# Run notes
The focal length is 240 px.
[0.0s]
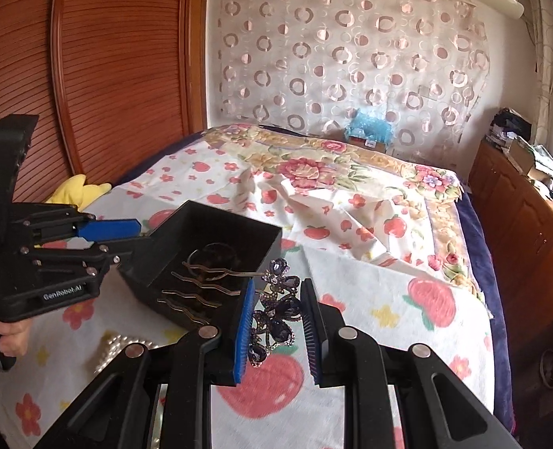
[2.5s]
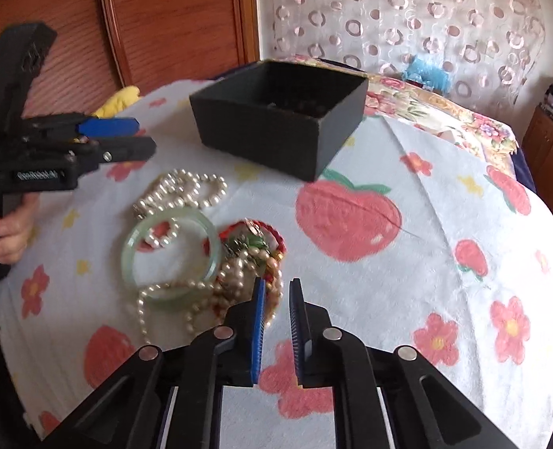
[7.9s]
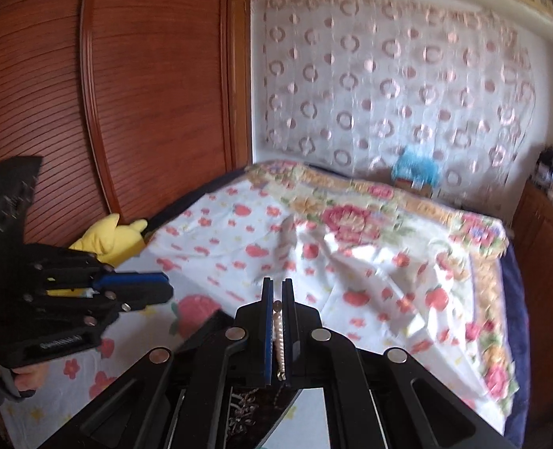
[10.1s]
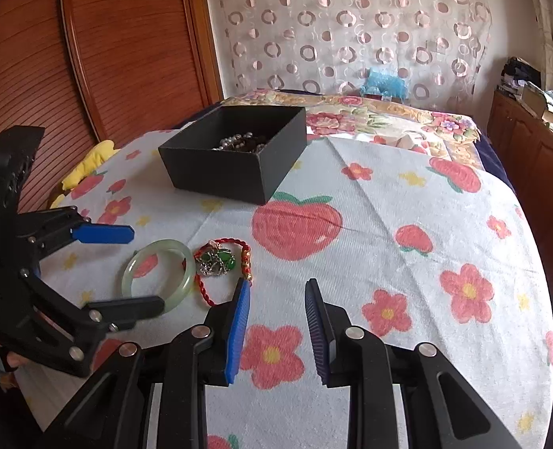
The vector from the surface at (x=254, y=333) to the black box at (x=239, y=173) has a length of 13.6 cm.
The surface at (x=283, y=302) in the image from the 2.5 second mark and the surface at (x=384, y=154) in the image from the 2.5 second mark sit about 16.9 cm from each other.
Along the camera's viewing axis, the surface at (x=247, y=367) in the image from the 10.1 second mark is 12.9 cm out.
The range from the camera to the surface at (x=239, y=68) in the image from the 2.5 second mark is 105.0 cm.
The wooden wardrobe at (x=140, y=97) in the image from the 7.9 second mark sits 72.1 cm from the camera.
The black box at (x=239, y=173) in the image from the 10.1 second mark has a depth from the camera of 21.3 cm.
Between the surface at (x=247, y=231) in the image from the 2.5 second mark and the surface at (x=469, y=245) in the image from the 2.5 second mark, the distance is 16.8 cm.
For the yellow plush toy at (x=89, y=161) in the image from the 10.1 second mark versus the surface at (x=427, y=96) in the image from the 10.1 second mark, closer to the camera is the yellow plush toy at (x=89, y=161) in the image from the 10.1 second mark.
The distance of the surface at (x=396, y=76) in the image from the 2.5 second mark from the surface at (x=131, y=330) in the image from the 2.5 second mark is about 213.3 cm.
